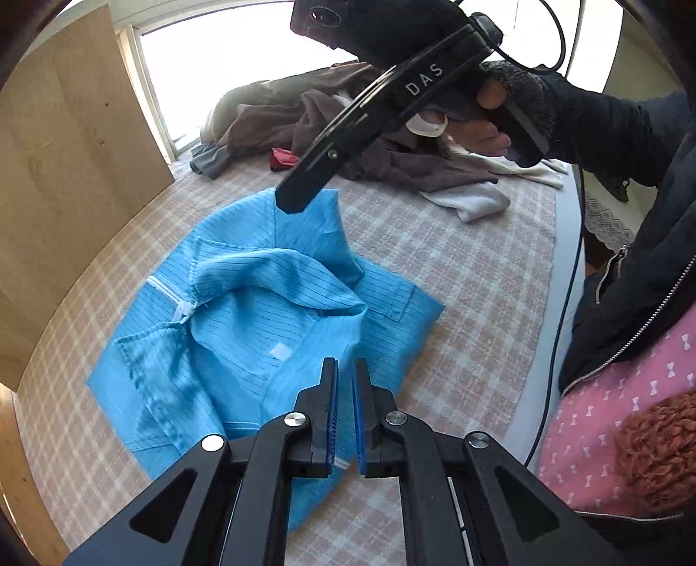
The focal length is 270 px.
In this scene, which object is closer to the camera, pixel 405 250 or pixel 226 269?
pixel 226 269

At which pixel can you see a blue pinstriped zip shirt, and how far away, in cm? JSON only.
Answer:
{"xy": [244, 314], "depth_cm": 21.2}

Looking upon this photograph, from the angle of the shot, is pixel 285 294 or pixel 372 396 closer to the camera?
pixel 372 396

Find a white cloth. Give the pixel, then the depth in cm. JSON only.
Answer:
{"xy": [474, 200], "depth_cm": 31.4}

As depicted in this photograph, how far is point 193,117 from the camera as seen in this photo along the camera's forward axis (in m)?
0.426

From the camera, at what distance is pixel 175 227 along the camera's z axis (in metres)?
0.319

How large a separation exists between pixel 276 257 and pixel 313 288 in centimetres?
3.8

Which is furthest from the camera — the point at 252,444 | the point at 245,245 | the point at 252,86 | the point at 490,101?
the point at 252,86

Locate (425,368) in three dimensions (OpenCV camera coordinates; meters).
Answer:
(0.071, 0.066, 0.226)

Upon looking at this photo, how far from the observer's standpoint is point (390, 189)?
0.349m

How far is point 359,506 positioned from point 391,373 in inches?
4.58

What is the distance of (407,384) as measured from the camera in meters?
0.220

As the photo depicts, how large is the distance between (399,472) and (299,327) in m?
0.150

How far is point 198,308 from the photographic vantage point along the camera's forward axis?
0.213 metres

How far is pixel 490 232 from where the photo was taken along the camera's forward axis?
31.2cm

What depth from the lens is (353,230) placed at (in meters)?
0.308

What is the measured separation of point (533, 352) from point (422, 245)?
17.6 cm

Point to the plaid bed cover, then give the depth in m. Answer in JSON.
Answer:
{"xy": [457, 270], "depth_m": 0.281}

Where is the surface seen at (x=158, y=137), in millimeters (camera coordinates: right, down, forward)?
(-365, -304, 361)

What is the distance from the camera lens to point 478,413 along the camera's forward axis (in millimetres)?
203
